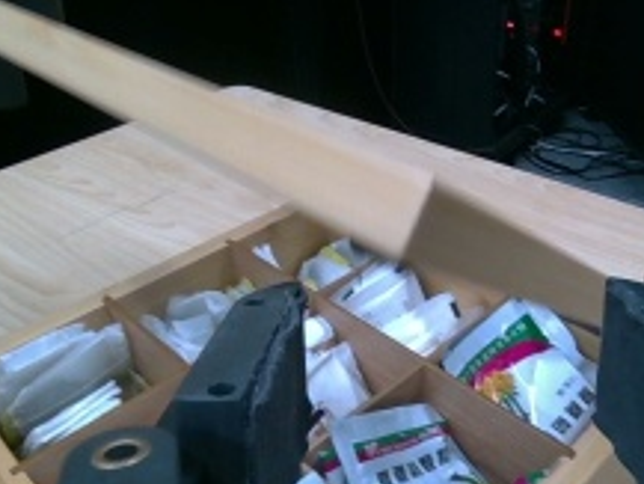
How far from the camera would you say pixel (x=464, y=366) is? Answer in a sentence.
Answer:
The distance from the camera to pixel (x=464, y=366) is 27 cm.
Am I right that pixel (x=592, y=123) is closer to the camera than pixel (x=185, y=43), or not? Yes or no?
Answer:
No
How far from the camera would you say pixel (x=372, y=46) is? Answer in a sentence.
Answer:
In camera coordinates, pixel (x=372, y=46) has a depth of 169 cm.
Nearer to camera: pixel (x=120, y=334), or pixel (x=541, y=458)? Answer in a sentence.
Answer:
Between pixel (x=120, y=334) and pixel (x=541, y=458), the one closer to the camera is pixel (x=541, y=458).
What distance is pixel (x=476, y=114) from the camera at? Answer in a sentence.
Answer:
Looking through the camera, pixel (x=476, y=114) is about 175 cm away.
